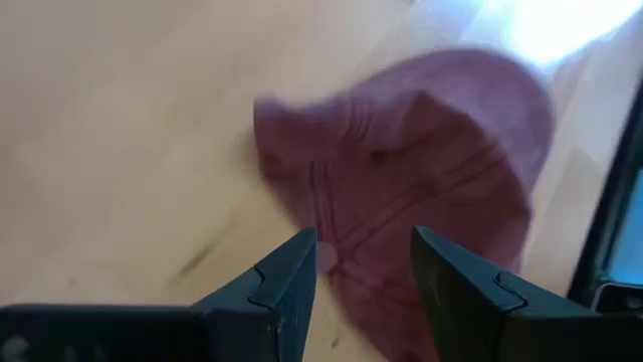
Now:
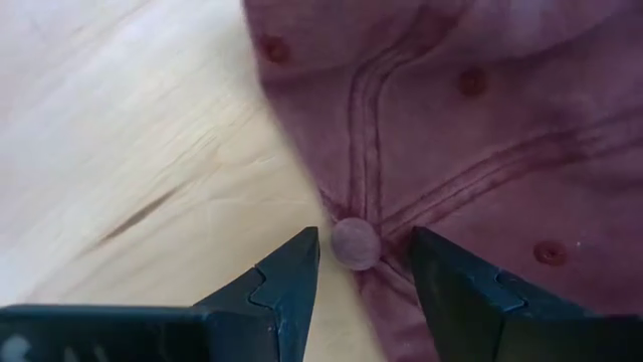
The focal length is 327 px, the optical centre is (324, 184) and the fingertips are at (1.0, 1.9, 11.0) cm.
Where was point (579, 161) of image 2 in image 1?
[438, 194]
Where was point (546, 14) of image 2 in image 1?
[406, 120]
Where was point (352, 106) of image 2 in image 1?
[313, 178]
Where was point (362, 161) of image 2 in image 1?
[322, 209]
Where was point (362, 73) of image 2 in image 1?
[315, 160]
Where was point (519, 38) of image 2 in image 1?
[390, 134]
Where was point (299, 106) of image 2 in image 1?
[283, 181]
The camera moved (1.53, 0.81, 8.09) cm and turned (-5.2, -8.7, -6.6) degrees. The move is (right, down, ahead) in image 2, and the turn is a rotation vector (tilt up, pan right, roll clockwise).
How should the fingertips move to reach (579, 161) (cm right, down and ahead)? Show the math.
Match in image 1: (438, 194)
Lens distortion: small
With the camera's turn undone = (438, 194) rotated by (5.2, 8.7, 6.6) degrees = (497, 181)
Disparity in x = 497 - 579 = -82 px
Pixels from centre = 497 - 324 = 173 px
Depth = (focal length × move right - pixels from centre × move ahead) / disparity = (327 × 1.53 - 173 × 8.09) / (-82) = (500.31 - 1399.57) / (-82) = -899.26 / (-82) = 11.0 cm
Right of the camera = (x - centre x) × depth / focal length = (579 - 324) × 11.0 / 327 = 8.6 cm
Down from the camera = (y - centre y) × depth / focal length = (161 - 184) × 11.0 / 327 = -0.8 cm
From the fingertips = (right, down, depth) - fingertips = (8.6, -0.8, 11.0) - (1.0, 1.9, 11.0) = (7.6, -2.7, 0.0) cm
Between the fingers? no
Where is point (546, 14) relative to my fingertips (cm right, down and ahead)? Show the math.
Match in image 1: (406, 120)
Lens distortion: small
With the camera's turn undone = (406, 120) rotated by (5.2, 8.7, 6.6) degrees = (473, 98)
Disparity in y = 98 - 14 = 84 px
Pixels from centre = 98 - 184 = -86 px
Depth = (focal length × move down - pixels from centre × move ahead) / disparity = (327 × 0.81 - (-86) × 8.09) / 84 = (264.87 - (-695.74)) / 84 = 960.61 / 84 = 11.4 cm
Right of the camera = (x - centre x) × depth / focal length = (546 - 324) × 11.4 / 327 = 7.7 cm
Down from the camera = (y - centre y) × depth / focal length = (14 - 184) × 11.4 / 327 = -5.9 cm
From the fingertips = (right, down, depth) - fingertips = (7.7, -5.9, 11.4) - (1.0, 1.9, 11.0) = (6.7, -7.8, 0.4) cm
Between the fingers? no
